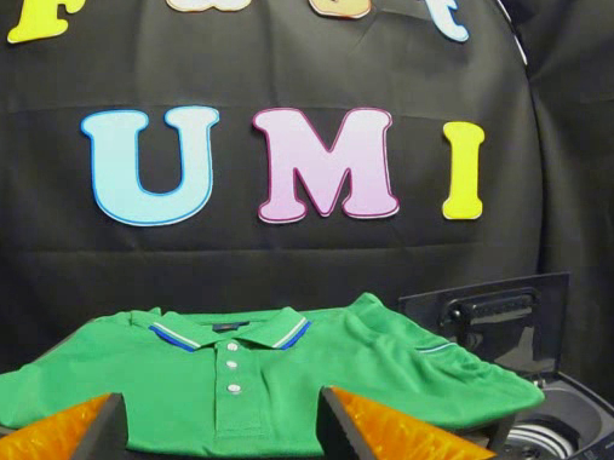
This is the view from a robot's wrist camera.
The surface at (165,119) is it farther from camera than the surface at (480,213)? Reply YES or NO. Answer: NO
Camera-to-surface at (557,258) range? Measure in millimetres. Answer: 1097 mm
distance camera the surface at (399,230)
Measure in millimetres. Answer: 1025 mm
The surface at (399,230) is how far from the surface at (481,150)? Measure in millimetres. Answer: 416 mm
